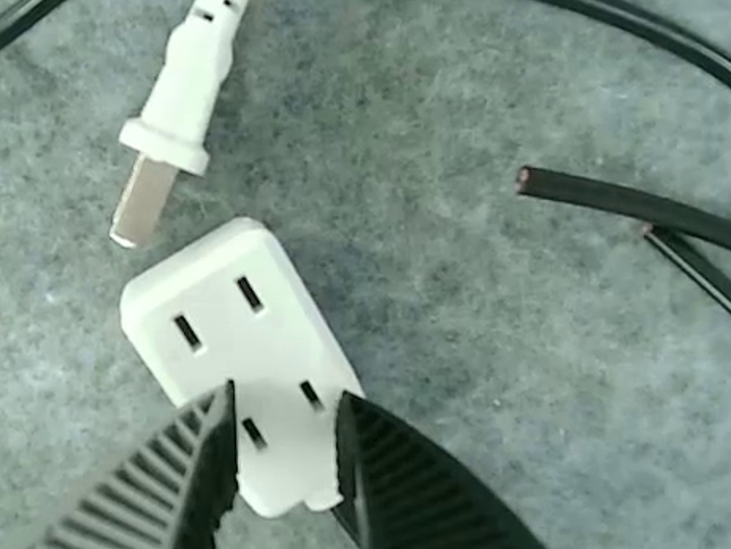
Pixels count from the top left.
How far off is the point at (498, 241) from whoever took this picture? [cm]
about 12.2 cm
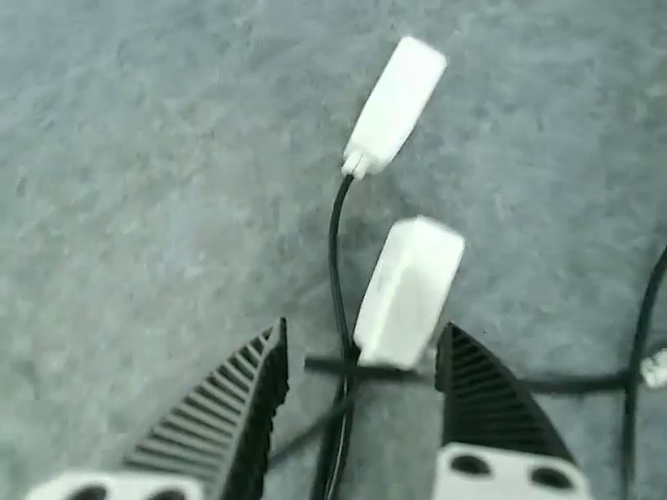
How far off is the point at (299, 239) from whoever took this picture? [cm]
about 17.8 cm
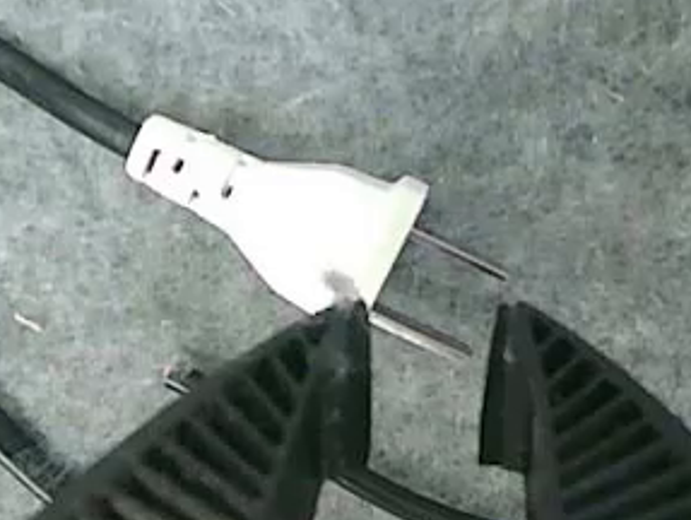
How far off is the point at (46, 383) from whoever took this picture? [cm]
about 16.6 cm
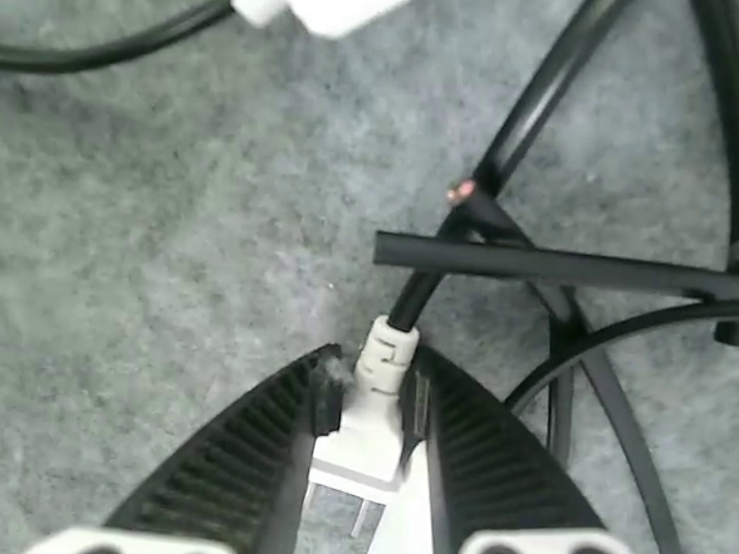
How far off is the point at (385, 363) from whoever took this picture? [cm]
about 12.0 cm
